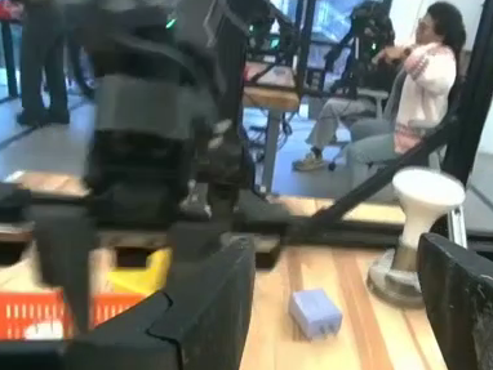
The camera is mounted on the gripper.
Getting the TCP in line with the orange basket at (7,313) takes 307 mm to the left and 213 mm down.
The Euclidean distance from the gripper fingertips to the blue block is 405 mm.
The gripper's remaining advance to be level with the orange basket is 244 mm.
